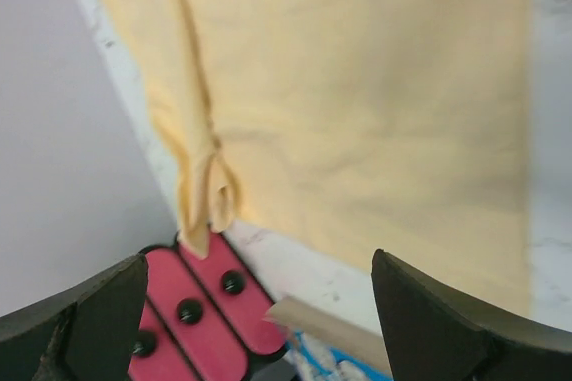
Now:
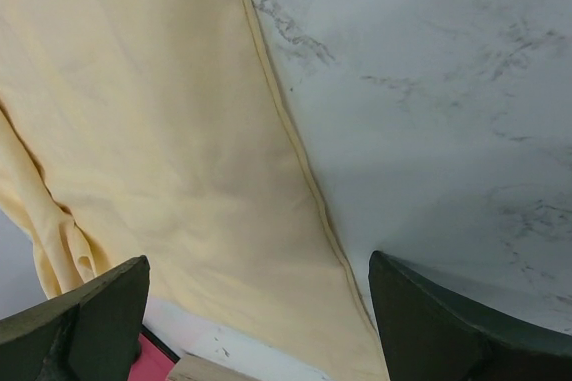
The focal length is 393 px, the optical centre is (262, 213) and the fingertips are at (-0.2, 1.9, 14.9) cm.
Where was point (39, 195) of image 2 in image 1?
[200, 128]
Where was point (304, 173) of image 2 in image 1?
[523, 119]
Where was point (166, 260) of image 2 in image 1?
[315, 198]
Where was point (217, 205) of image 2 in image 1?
[407, 146]
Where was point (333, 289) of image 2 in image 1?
[503, 235]
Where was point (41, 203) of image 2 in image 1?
[200, 135]
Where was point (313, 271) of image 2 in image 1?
[486, 216]
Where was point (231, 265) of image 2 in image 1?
[394, 206]
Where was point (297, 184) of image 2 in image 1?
[510, 130]
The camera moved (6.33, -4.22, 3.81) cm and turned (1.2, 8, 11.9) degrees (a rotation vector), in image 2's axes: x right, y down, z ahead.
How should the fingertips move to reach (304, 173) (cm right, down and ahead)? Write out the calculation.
Same point in image 1: (523, 119)
Lens distortion: small
With the camera's turn undone = (523, 119) rotated by (-1.2, -8, -11.9) degrees = (428, 92)
Parallax in x = 428 - 304 = 124 px
Pixels from centre = 428 - 262 = 166 px
Depth = (focal length · move right - pixels from centre · move ahead) / parallax = (393 · 6.33 - 166 · 3.81) / 124 = (2487.69 - 632.46) / 124 = 1855.23 / 124 = 15.0 cm
Right of the camera = (x - centre x) · depth / focal length = (304 - 262) · 15.0 / 393 = 1.6 cm
Down from the camera = (y - centre y) · depth / focal length = (173 - 213) · 15.0 / 393 = -1.5 cm
From the fingertips = (right, down, depth) - fingertips = (1.6, -1.5, 15.0) - (-0.2, 1.9, 14.9) = (1.8, -3.4, 0.1) cm
Would closing now pinch that exact spot? no
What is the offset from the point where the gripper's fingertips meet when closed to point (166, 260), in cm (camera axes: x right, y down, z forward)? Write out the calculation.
Same point in image 1: (315, 198)
Lens distortion: small
With the camera's turn undone = (315, 198) rotated by (-1.2, -8, -11.9) degrees = (257, 201)
Parallax in x = 257 - 166 = 91 px
Pixels from centre = 257 - 262 = -5 px
Depth = (focal length · move right - pixels from centre · move ahead) / parallax = (393 · 6.33 - (-5) · 3.81) / 91 = (2487.69 - (-19.05)) / 91 = 2506.74 / 91 = 27.5 cm
Right of the camera = (x - centre x) · depth / focal length = (166 - 262) · 27.5 / 393 = -6.7 cm
Down from the camera = (y - centre y) · depth / focal length = (260 - 213) · 27.5 / 393 = 3.3 cm
From the fingertips = (right, down, depth) - fingertips = (-6.7, 3.3, 27.5) - (-0.2, 1.9, 14.9) = (-6.5, 1.4, 12.6) cm
Would closing now pinch that exact spot? no
